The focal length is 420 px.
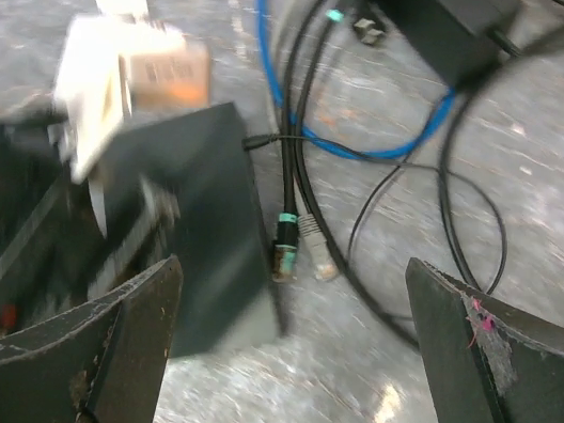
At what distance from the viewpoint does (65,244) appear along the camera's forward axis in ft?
0.579

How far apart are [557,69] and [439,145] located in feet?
0.323

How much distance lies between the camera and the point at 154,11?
0.345m

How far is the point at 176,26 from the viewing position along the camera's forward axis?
33.8 cm

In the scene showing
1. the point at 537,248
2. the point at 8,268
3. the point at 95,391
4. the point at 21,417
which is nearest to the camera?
the point at 21,417

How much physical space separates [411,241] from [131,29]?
0.647ft

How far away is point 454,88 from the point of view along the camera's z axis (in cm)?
28.5

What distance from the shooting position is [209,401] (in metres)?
0.264

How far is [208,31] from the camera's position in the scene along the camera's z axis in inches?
13.05

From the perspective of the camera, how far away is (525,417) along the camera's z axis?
0.071 meters

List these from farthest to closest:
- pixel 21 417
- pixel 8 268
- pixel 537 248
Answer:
pixel 537 248 → pixel 8 268 → pixel 21 417

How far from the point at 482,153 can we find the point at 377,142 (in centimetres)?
7.0

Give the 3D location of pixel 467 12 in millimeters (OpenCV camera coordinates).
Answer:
(106, -114, 233)

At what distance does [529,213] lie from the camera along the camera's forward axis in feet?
0.848

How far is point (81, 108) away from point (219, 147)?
0.375 feet

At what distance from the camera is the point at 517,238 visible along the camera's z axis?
25.6cm

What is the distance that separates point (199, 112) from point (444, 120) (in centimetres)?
17.1

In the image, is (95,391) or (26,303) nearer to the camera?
(95,391)

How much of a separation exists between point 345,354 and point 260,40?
23.5 centimetres

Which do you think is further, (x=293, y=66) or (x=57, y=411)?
(x=293, y=66)

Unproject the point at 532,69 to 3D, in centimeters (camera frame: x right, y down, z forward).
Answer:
(17.4, -9.8, 28.1)

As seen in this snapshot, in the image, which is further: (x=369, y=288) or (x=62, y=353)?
(x=369, y=288)

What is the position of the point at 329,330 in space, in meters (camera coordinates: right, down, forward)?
(0.030, 0.075, 0.262)
